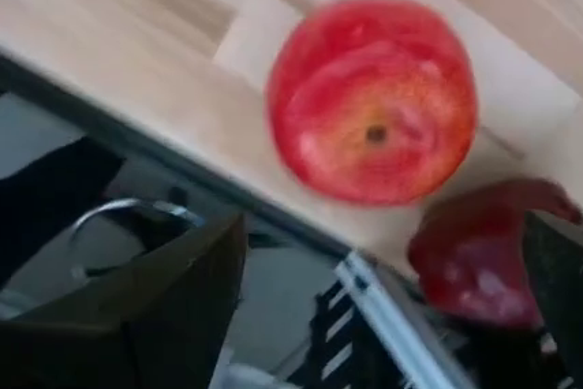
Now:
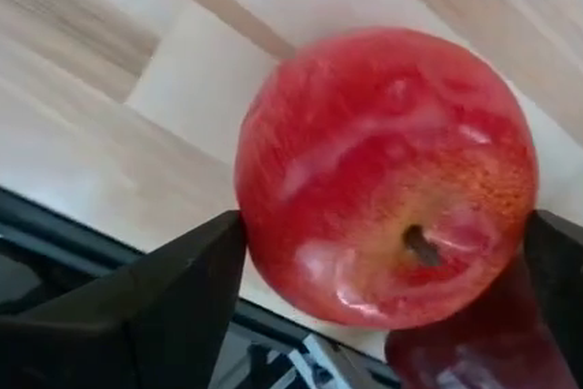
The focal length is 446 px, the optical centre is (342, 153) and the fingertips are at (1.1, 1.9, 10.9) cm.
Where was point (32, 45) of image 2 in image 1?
[150, 20]
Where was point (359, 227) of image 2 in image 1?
[335, 122]
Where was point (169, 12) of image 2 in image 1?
out of view
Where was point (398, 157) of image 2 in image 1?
[357, 76]
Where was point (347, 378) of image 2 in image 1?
[385, 288]
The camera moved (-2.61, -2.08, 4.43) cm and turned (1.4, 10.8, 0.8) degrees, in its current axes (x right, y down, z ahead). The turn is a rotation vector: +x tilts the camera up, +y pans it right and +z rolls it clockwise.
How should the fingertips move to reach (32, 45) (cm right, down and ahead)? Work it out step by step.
Same point in image 1: (150, 20)
Lens distortion: small
Corrected for the turn = (150, 20) rotated by (-1.4, -10.8, -0.8) degrees = (40, 22)
Parallax in y = 22 - 45 = -23 px
Pixels from centre = 22 - 153 = -131 px
Depth = (focal length * move down - pixels from centre * move ahead) / parallax = (446 * (-2.08) - (-131) * 4.43) / (-23) = (-927.68 - (-580.33)) / (-23) = -347.35 / (-23) = 15.1 cm
Right of the camera = (x - centre x) * depth / focal length = (32 - 342) * 15.1 / 446 = -10.5 cm
Down from the camera = (y - centre y) * depth / focal length = (45 - 153) * 15.1 / 446 = -3.7 cm
From the fingertips = (right, down, depth) - fingertips = (-10.5, -3.7, 15.1) - (1.1, 1.9, 10.9) = (-11.6, -5.6, 4.2) cm
If I closed now, would that point be between the fingertips? no
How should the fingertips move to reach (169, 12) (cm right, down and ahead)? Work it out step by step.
Same point in image 1: out of view, so can't triangulate
Estimated depth: about 13.8 cm
Right of the camera = (x - centre x) * depth / focal length = (169 - 342) * 13.8 / 446 = -5.4 cm
Down from the camera = (y - centre y) * depth / focal length = (12 - 153) * 13.8 / 446 = -4.4 cm
From the fingertips = (right, down, depth) - fingertips = (-5.4, -4.4, 13.8) - (1.1, 1.9, 10.9) = (-6.5, -6.3, 2.9) cm
If I closed now, would that point be between the fingertips? no
